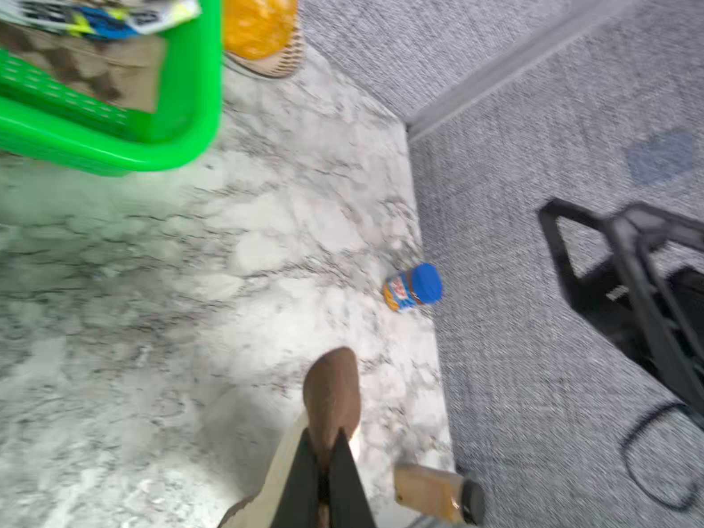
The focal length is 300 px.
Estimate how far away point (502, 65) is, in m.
0.60
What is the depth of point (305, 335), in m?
0.36
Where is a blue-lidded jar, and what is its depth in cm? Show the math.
Position in the image: (412, 288)
Edges: (384, 297), (440, 279)
Span in the image = sqrt((440 - 384)^2 + (297 - 279)^2) = 59 px
Real span ≈ 8.8 cm
Depth = focal length * real span / span in the image = 300 * 8.8 / 59 = 44.7 cm
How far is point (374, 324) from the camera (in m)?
0.45
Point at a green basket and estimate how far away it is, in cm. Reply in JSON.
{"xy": [80, 139], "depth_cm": 16.4}
